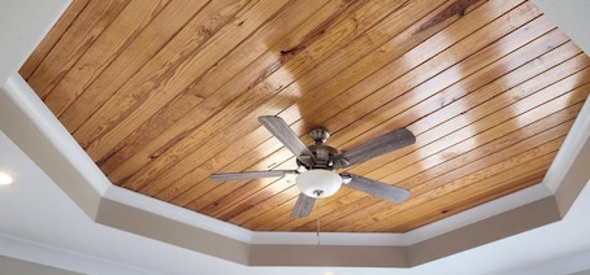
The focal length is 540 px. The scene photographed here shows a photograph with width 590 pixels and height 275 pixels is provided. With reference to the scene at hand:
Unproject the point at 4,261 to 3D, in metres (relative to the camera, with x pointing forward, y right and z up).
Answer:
(3.09, -1.60, -0.68)

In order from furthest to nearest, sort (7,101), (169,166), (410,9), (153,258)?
1. (153,258)
2. (169,166)
3. (7,101)
4. (410,9)

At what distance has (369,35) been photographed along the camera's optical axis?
2029mm

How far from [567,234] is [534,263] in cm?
49

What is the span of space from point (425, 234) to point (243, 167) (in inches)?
54.2

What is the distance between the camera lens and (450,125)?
2504mm

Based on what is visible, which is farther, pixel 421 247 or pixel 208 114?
pixel 421 247

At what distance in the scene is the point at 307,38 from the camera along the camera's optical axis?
2036mm

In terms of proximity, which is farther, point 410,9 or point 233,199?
point 233,199

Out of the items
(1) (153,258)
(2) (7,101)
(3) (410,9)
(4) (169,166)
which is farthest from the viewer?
(1) (153,258)

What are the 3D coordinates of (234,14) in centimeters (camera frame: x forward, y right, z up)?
(195, -22, 44)

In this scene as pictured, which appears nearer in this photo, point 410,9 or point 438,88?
point 410,9

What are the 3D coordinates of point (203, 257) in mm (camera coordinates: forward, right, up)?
(3361, -555, -731)

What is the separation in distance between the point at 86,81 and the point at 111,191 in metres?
0.96

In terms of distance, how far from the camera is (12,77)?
2.23 metres

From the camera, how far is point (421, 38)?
6.63ft

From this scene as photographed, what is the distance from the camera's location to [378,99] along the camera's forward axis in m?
2.35

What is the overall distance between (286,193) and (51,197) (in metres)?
1.19

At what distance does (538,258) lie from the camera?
133 inches

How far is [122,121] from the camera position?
8.28 ft

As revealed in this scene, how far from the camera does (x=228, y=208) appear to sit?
10.7ft

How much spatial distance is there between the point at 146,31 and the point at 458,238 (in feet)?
7.53

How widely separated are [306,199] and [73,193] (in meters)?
1.16
